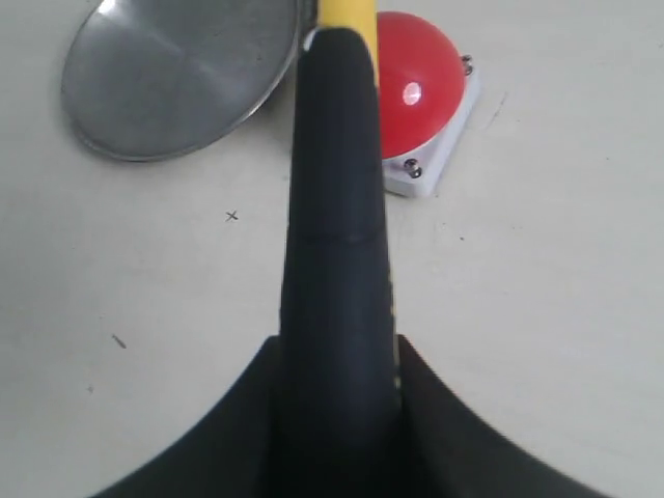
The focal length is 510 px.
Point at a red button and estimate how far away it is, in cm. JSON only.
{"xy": [420, 78], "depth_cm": 25.8}
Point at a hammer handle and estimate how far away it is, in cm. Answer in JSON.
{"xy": [335, 208], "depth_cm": 8.2}
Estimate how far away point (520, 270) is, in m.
0.267
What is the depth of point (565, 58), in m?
0.301
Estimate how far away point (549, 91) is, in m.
0.297
